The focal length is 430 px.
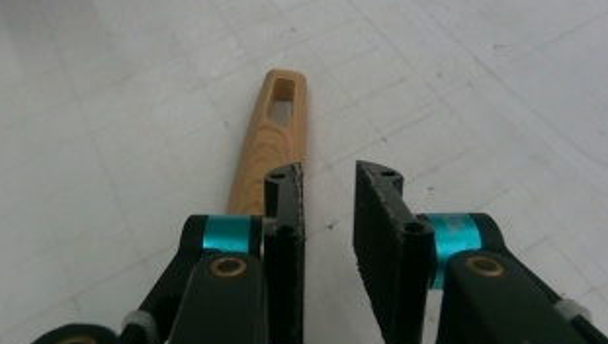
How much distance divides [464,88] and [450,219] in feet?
0.349

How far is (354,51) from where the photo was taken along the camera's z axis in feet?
0.594

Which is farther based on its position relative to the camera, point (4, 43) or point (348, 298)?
point (4, 43)

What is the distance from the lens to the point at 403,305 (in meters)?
0.076

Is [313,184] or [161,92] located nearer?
[313,184]

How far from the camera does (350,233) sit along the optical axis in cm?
14.1

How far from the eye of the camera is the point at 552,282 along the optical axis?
133 mm

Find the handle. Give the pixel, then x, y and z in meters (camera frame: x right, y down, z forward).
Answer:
[272,129], at (-0.011, -0.014, 0.145)

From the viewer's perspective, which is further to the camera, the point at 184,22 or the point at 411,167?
the point at 184,22

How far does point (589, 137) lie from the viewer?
0.522ft

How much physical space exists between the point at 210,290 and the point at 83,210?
0.349 feet

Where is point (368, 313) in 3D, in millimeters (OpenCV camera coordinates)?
(19, 43, 129)

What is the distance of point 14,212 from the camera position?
14.5 cm

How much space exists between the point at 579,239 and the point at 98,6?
0.218 meters

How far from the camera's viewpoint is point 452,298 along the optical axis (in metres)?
0.067

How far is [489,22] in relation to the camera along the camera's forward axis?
7.44 inches

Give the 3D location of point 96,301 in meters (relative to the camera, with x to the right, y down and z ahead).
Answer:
(-0.065, 0.041, 0.130)

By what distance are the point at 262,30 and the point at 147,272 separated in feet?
0.372
